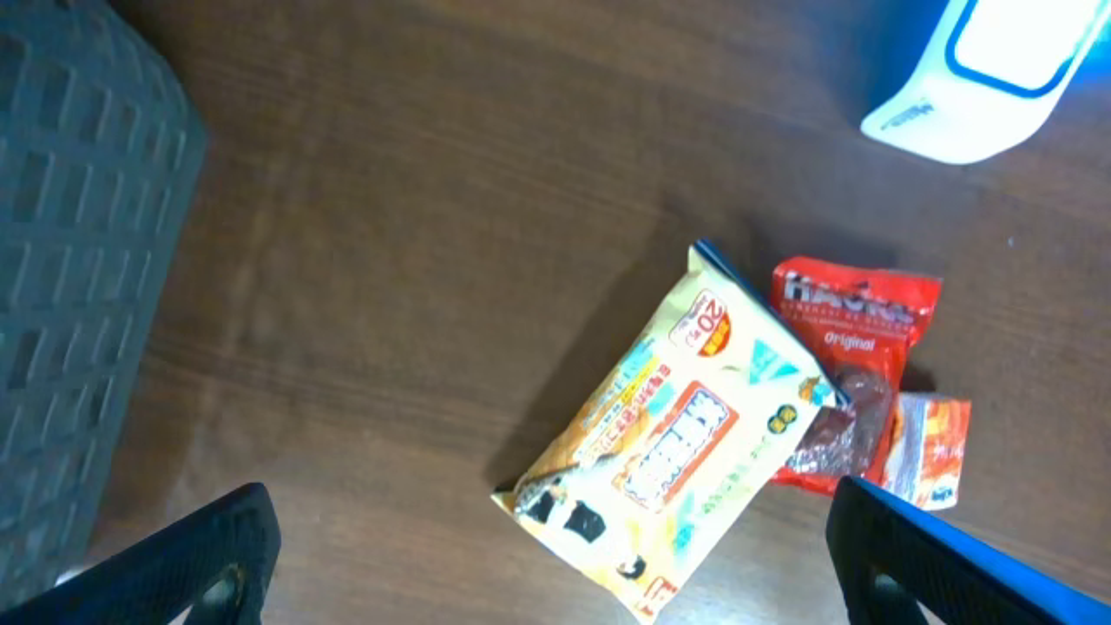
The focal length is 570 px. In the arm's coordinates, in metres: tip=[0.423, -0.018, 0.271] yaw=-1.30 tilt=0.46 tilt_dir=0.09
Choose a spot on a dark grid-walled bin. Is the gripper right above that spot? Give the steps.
Dark grid-walled bin: pixel (101, 132)
Spot straight below the gripper: (517, 360)
Gap right in the picture ≈ -0.181 m
Gap up in the picture ≈ 0.108 m
Picture right, in the arm's axes = (cos(yaw), sin(yaw)) = (cos(-1.30), sin(-1.30)) = (0.267, -0.964)
Picture up, in the arm's axes = (-sin(yaw), cos(yaw)) = (0.964, 0.267)
Move = gap right × picture right + gap up × picture up = -0.181 × (0.267, -0.964) + 0.108 × (0.964, 0.267) = (0.056, 0.203) m
Target = tip + move = (0.423, -0.018) + (0.056, 0.203) = (0.479, 0.185) m
Distance to move = √(0.056² + 0.203²) = 0.211 m
Lined up (within 0.02 m)? 0.211 ≥ 0.02, so no
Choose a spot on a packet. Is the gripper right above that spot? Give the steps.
Packet: pixel (631, 497)
Spot straight below the gripper: (517, 360)
Gap right in the picture ≈ 0.069 m
Gap up in the picture ≈ -0.080 m
Picture right, in the arm's axes = (cos(yaw), sin(yaw)) = (cos(-1.30), sin(-1.30)) = (0.267, -0.964)
Picture up, in the arm's axes = (-sin(yaw), cos(yaw)) = (0.964, 0.267)
Move = gap right × picture right + gap up × picture up = 0.069 × (0.267, -0.964) + (-0.080) × (0.964, 0.267) = (-0.059, -0.088) m
Target = tip + move = (0.423, -0.018) + (-0.059, -0.088) = (0.364, -0.106) m
Distance to move = √((-0.059)² + (-0.088)²) = 0.106 m
Lined up (within 0.02 m)? 0.106 ≥ 0.02, so no
